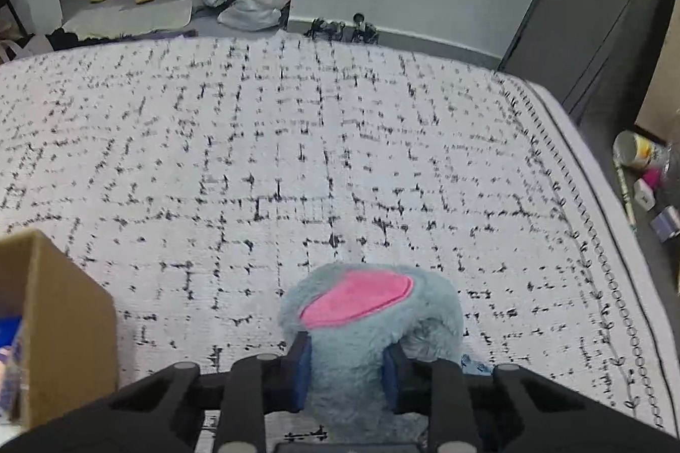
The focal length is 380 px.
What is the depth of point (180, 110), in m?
0.333
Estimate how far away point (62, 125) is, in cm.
30.2
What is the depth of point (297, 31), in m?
1.219
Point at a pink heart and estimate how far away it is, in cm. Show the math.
Location: (359, 295)
Opposite edges: (300, 317), (402, 275)
Size in pixels = sqrt((402 - 300)**2 + (317 - 275)**2) = 110 px
Real size ~ 4.1 cm
Distance = focal length * real size / size in pixels = 380 * 4.1 / 110 = 14.2 cm
